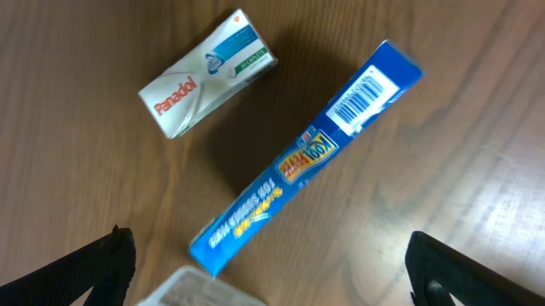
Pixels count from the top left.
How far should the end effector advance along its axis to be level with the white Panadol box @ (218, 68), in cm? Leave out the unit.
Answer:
16.5
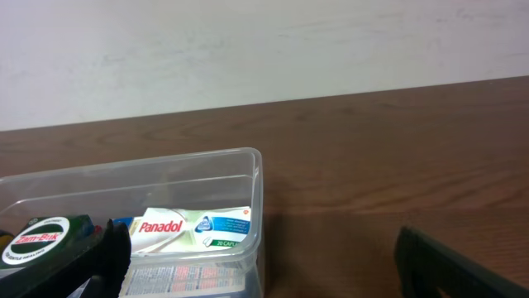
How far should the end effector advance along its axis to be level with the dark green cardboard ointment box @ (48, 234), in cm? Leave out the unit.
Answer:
13.0
